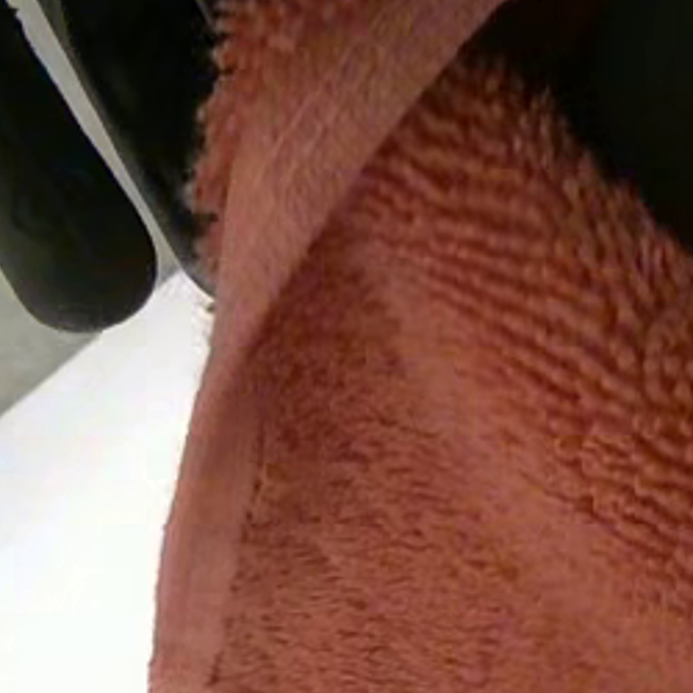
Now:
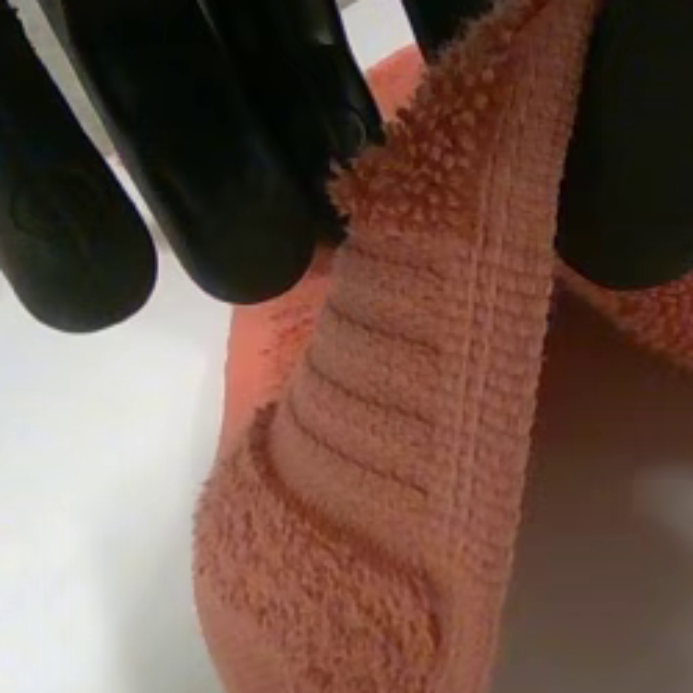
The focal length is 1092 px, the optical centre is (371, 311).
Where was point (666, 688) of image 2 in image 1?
out of view
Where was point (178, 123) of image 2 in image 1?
moved
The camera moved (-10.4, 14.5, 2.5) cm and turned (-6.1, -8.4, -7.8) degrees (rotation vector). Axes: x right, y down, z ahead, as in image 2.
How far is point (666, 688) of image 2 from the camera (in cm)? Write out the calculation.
Same point in image 1: out of view, so can't triangulate
Depth by eye: about 14.6 cm
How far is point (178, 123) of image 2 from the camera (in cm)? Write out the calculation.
Same point in image 1: it moved, so can't triangulate
Depth by eye: about 12.3 cm
